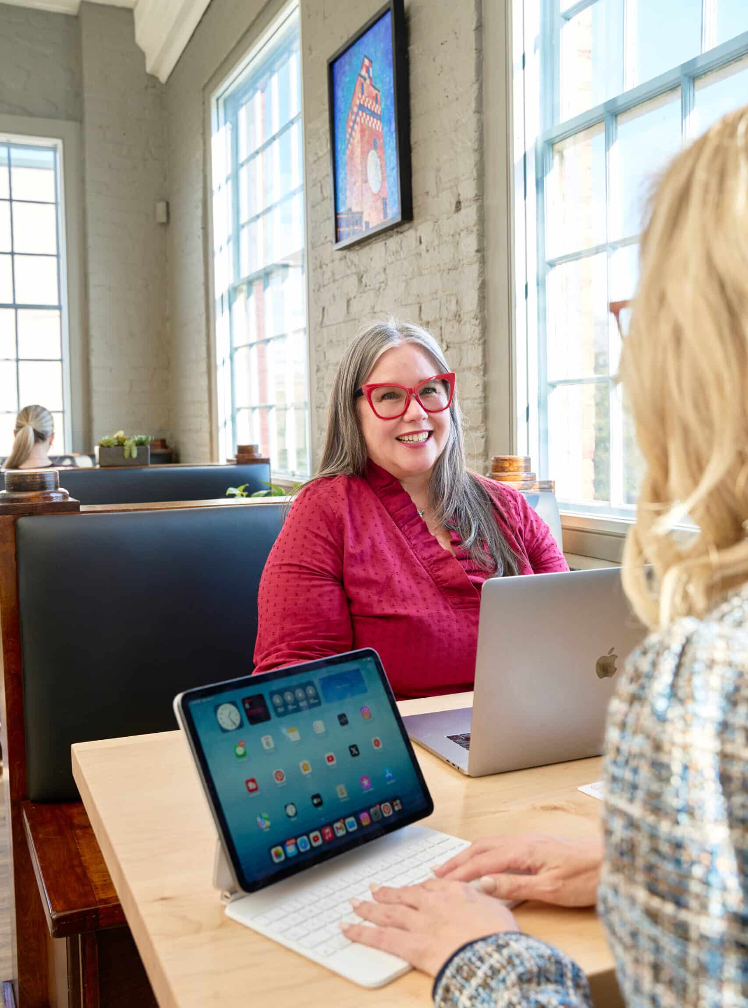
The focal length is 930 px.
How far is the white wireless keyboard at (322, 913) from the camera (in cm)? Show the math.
Edges: (236, 897), (402, 976)
Physical size ≈ 15.6 cm
Size in the image = √((402 - 236)² + (976 - 897)²) = 184 px
Depth = focal length × physical size / size in the image = 930 × 15.6 / 184 = 78.8 cm
